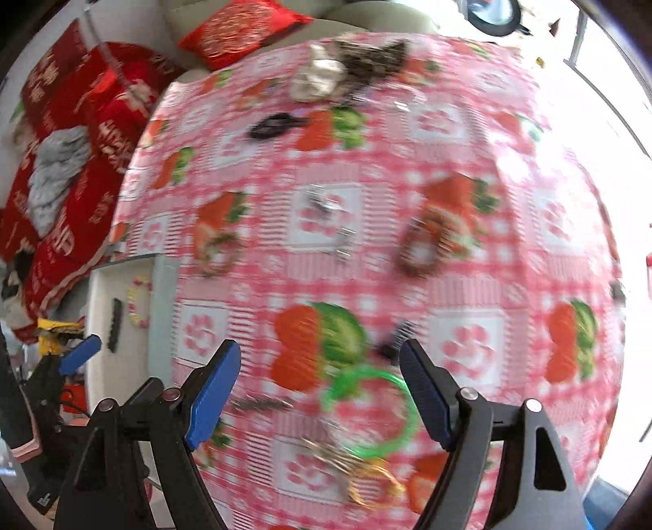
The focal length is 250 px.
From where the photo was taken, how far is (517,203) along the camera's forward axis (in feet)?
0.601

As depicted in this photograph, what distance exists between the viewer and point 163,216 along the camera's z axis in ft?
0.999

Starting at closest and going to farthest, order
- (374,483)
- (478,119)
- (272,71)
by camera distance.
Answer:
(374,483), (478,119), (272,71)

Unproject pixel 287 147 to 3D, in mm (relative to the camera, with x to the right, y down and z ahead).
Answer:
(-37, -155, 268)

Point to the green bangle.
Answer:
[369, 410]

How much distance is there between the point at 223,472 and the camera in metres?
0.202

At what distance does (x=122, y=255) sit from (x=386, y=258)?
1.338 ft

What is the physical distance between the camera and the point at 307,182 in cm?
24.8

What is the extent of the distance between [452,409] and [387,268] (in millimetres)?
152

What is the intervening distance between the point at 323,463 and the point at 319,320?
135mm

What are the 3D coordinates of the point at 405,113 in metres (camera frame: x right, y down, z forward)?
(0.102, -0.197, 0.239)

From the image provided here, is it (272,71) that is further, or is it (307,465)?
(272,71)

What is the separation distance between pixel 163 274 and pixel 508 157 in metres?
0.409

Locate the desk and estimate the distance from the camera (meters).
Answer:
(408, 253), 0.203 meters

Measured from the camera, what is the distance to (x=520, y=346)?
0.519ft

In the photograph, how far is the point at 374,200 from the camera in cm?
22.4

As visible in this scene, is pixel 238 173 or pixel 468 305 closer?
pixel 468 305

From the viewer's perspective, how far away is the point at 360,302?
20.7 centimetres

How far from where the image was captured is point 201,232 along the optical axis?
27.3 cm
